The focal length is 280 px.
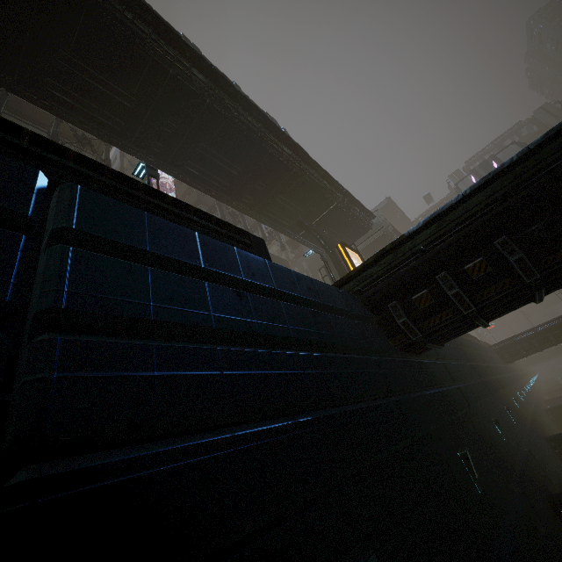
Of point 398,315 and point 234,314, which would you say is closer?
point 234,314

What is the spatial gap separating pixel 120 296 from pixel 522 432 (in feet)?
69.4

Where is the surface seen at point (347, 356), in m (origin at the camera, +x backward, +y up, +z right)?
(-5.39, -1.46, 1.27)

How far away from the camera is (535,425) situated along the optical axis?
19047 millimetres

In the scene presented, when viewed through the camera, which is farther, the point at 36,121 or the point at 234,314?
the point at 36,121

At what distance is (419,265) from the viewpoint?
695cm

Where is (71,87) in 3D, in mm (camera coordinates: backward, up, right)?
(-11227, 7736, -8367)

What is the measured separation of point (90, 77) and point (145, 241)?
40.6 feet

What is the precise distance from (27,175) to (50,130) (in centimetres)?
2108

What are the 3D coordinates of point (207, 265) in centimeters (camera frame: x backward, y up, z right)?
(-397, 22, -104)

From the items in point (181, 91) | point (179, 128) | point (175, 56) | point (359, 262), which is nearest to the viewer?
point (175, 56)

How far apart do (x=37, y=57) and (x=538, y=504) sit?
901 inches

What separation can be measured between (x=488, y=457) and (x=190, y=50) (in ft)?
61.5

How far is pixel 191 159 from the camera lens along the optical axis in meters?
15.1

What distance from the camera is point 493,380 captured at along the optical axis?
17.1 m

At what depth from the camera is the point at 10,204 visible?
8.22ft

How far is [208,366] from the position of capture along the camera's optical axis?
3.01 m

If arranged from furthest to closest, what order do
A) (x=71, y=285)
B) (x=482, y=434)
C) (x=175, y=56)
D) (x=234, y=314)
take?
1. (x=175, y=56)
2. (x=482, y=434)
3. (x=234, y=314)
4. (x=71, y=285)

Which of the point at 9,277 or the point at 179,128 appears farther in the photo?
the point at 179,128

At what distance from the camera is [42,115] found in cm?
1961

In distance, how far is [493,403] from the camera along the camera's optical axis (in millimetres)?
14125

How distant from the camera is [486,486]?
23.6 ft

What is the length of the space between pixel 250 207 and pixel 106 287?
56.0 ft
